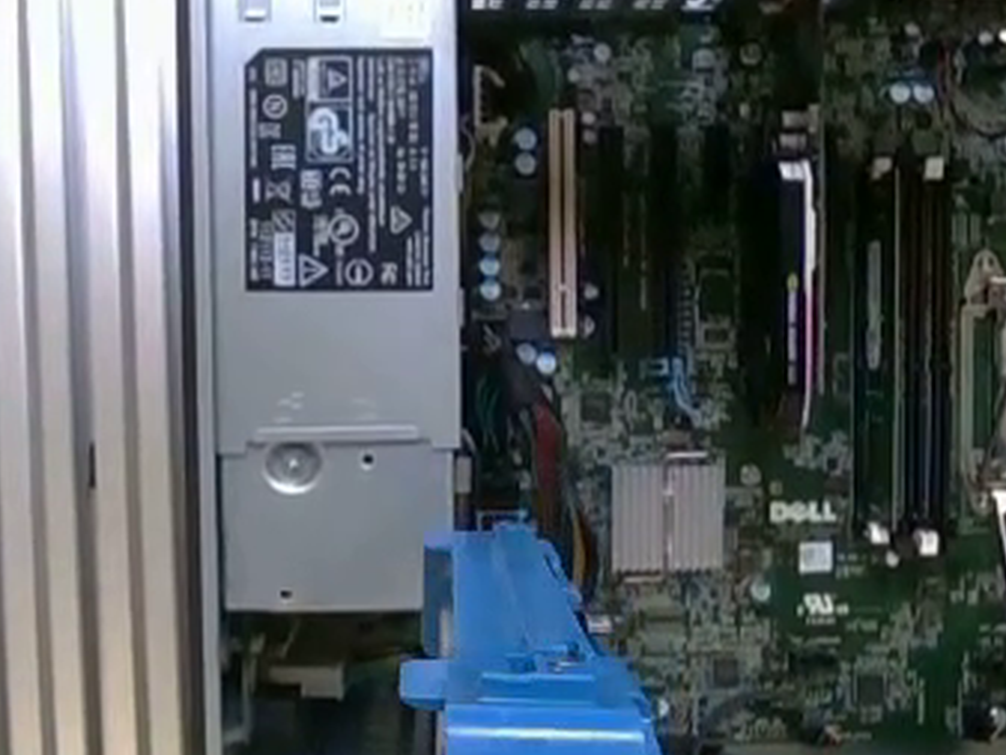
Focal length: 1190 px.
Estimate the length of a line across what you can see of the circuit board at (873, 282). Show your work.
Physical span ≈ 29.1 cm
Opposite edges: (863, 11), (891, 742)
Span in pixels = √((891 − 863)² + (742 − 11)²) = 732 px
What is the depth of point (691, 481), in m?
0.46
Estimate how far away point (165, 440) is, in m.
0.50
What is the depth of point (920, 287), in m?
0.46
